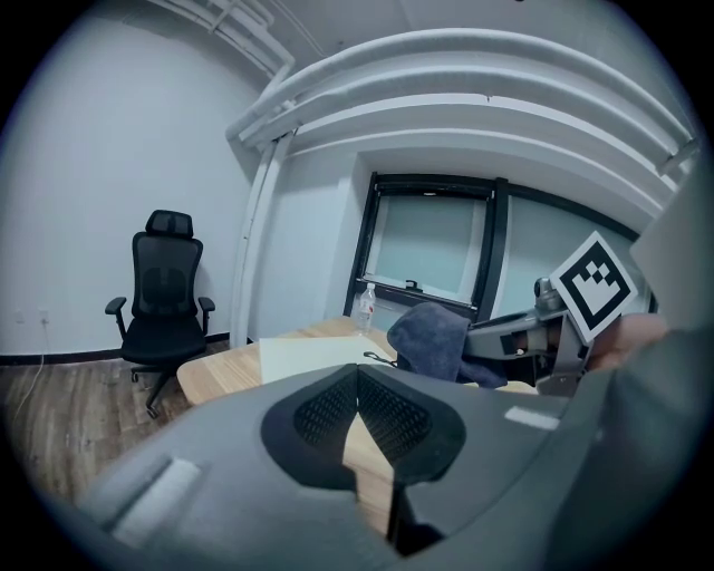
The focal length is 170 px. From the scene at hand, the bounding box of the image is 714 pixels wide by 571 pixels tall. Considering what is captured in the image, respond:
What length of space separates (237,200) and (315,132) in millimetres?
947

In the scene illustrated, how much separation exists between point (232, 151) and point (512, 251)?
241.1 cm

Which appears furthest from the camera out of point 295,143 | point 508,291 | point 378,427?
point 295,143

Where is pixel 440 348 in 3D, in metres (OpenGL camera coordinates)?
(0.093, -0.074, -0.170)

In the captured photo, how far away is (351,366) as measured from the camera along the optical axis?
101 mm

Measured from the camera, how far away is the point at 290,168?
131.4 centimetres

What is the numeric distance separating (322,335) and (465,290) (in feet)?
3.096

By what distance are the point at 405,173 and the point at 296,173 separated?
916 millimetres

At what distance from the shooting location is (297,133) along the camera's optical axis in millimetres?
1113

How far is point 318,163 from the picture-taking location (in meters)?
1.161

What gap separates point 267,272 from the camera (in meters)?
1.393

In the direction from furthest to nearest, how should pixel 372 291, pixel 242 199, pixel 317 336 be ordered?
pixel 242 199 → pixel 372 291 → pixel 317 336

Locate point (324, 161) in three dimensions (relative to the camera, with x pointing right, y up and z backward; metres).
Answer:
(-0.252, 0.944, -1.134)

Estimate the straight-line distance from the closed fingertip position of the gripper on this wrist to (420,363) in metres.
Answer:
0.110

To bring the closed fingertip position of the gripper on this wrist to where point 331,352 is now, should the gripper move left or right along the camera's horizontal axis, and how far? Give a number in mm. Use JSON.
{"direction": "left", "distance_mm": 72}

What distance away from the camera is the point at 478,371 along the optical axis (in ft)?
0.476

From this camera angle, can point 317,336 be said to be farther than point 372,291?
No

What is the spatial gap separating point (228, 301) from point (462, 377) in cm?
191.9

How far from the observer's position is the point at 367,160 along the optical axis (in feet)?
3.489

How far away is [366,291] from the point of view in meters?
0.720

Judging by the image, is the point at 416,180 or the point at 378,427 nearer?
the point at 378,427

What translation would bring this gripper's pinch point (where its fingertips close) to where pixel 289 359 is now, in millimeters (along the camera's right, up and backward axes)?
(-157, -118, -232)

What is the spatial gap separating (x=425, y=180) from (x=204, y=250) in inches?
74.41

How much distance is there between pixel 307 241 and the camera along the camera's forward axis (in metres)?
1.174

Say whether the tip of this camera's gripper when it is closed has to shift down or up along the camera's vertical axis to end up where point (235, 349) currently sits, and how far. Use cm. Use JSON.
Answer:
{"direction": "down", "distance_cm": 13.7}

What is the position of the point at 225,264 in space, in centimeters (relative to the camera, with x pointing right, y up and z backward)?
(-124.7, 16.8, -137.5)
